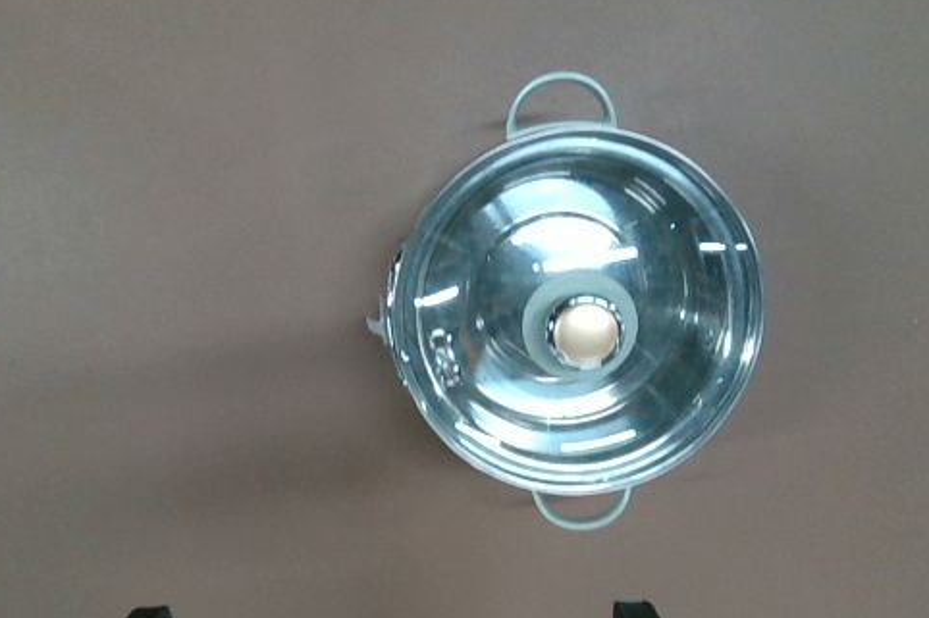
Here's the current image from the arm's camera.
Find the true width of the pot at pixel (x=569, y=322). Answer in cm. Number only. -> 23.9
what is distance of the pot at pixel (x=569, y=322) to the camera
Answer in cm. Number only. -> 42.5
